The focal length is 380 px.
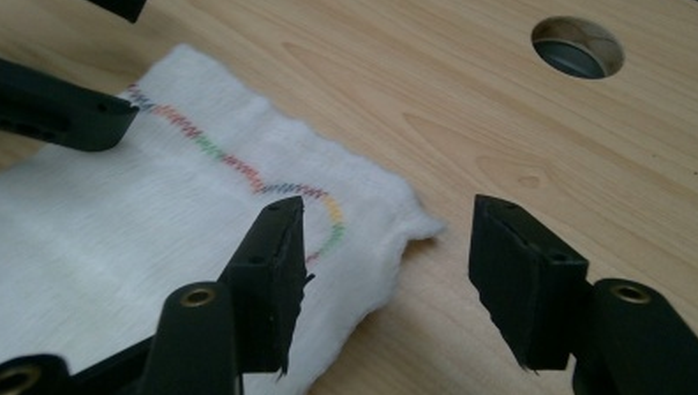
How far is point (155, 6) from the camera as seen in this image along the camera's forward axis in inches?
8.29

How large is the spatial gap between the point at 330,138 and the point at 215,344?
0.126 m

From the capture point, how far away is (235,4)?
0.213 metres

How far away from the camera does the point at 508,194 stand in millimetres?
160

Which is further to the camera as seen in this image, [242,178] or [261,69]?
[261,69]

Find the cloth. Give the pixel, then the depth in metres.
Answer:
(115,224), 0.142 metres

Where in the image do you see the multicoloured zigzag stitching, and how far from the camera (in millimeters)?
(238, 166), 155 millimeters

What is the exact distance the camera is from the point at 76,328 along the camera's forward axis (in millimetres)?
127

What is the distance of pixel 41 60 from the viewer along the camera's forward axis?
18.9cm

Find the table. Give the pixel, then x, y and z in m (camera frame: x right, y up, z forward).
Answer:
(475, 99), at (0.061, 0.047, 0.184)

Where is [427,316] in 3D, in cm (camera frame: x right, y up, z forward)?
(2.8, -4.2, 13.5)

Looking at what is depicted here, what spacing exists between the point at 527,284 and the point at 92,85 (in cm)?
20.3

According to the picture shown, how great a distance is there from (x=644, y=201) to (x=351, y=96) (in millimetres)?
136

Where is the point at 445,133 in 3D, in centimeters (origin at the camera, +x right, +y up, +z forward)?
(4.4, 2.9, 17.4)

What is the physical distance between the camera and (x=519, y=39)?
206mm

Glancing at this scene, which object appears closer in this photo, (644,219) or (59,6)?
(644,219)

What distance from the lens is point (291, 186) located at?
0.147 metres

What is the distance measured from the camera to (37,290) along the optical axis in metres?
0.133

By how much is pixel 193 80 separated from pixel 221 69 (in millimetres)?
13
